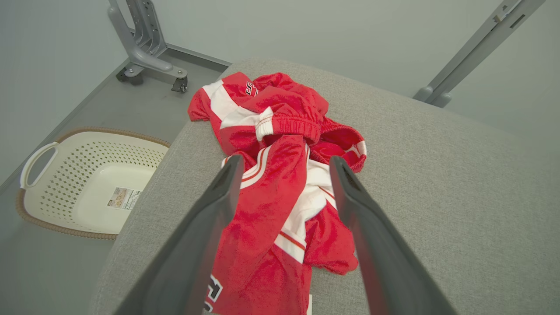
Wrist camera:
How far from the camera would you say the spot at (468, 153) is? Around 35.9 centimeters.
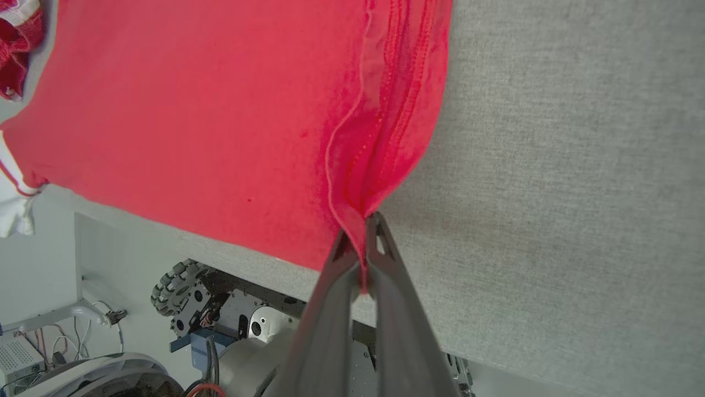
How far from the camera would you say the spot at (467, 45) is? Around 14.4 centimeters.
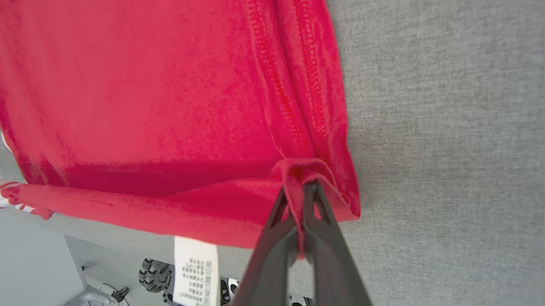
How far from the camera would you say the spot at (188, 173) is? Around 18.0 centimeters.
